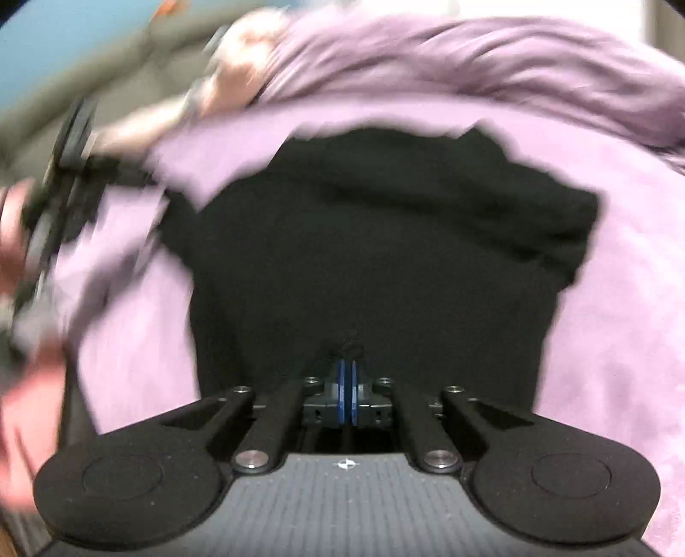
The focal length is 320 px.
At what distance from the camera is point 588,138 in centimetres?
38.0

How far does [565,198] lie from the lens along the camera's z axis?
26.7cm

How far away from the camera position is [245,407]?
0.080 m

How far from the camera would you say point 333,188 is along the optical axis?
1.129ft

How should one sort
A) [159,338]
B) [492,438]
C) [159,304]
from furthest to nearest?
[159,304]
[159,338]
[492,438]

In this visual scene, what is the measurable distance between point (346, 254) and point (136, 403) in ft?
0.723

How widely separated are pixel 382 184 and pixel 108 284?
1.191 feet

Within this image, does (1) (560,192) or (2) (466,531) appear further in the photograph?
(1) (560,192)

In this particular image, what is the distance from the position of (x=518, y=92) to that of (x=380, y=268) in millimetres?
556

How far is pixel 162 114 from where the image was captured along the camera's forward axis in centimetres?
84.1

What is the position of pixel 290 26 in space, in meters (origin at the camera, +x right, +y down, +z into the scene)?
(-0.196, -0.936, 0.838)

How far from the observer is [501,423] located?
0.232 ft

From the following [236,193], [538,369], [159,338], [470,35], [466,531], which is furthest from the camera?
[470,35]

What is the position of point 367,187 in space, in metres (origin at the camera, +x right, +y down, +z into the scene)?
(0.023, -0.109, 0.329)

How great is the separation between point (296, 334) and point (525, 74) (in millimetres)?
646

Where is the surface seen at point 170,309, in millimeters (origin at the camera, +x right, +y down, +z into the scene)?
(-169, 20, 277)

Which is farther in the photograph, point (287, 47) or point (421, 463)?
point (287, 47)

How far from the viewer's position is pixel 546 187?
0.927 ft

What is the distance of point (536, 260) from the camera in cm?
21.7

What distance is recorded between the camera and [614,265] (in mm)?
206

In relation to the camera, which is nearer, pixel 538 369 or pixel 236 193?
pixel 538 369

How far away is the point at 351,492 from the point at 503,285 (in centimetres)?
19.9

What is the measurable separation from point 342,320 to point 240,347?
0.080 m
